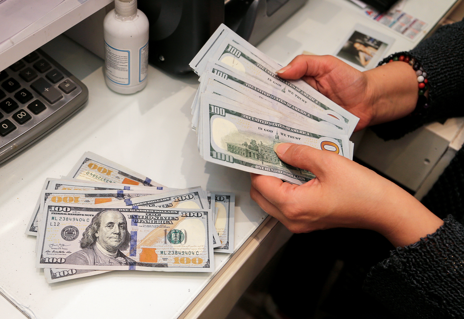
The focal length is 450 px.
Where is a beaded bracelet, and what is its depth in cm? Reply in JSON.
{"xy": [418, 73], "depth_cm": 50.1}
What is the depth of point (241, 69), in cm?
44.0
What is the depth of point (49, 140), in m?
0.42
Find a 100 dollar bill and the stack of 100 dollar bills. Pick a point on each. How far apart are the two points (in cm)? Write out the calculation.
100 dollar bill: pixel (124, 239), depth ≈ 36.8 cm
Stack of 100 dollar bills: pixel (126, 222), depth ≈ 37.4 cm
Offset in the image plane ≈ 1.3 cm
Depth offset = 37.4 - 36.8 = 0.6 cm
Straight-line distance = √(offset in the image plane² + depth offset²) = √(1.3² + 0.6²) = 1.4 cm
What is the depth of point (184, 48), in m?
0.45
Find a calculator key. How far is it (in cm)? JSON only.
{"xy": [46, 90], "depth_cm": 41.8}
